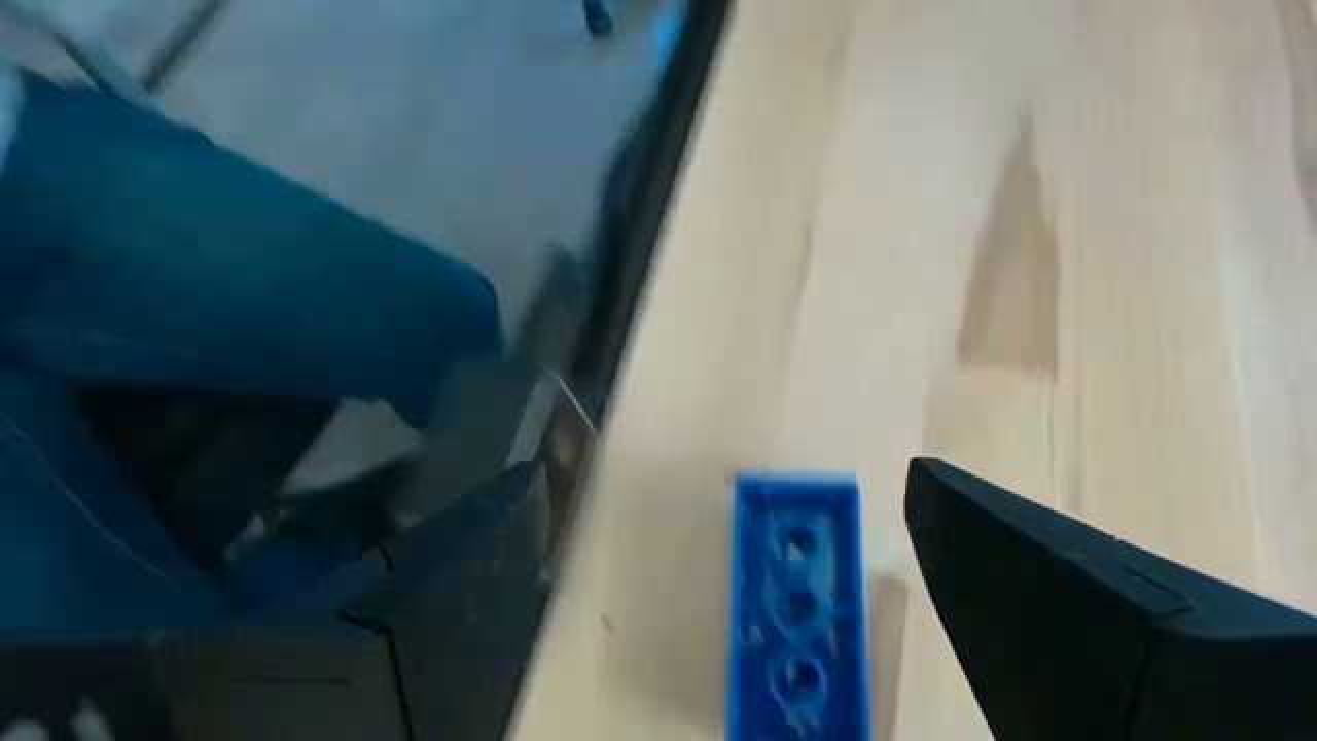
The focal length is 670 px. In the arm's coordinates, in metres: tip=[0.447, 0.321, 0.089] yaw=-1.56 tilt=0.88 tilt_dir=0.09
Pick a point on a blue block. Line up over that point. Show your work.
Blue block: at (801, 606)
Spot straight below the gripper: (741, 569)
Gap right in the image ≈ 0.014 m
Gap up in the image ≈ -0.008 m
Image right, in the arm's axes = (cos(yaw), sin(yaw)) = (cos(-1.56), sin(-1.56)) = (0.011, -1.000)
Image up, in the arm's axes = (-sin(yaw), cos(yaw)) = (1.000, 0.011)
Move = gap right * image right + gap up * image up = 0.014 * (0.011, -1.000) + (-0.008) * (1.000, 0.011) = (-0.008, -0.014) m
Target = tip + move = (0.447, 0.321) + (-0.008, -0.014) = (0.439, 0.307) m
Distance to move = sqrt((-0.008)^2 + (-0.014)^2) = 0.016 m
Lined up to begin with (within 0.02 m)? 0.016 < 0.02, so yes
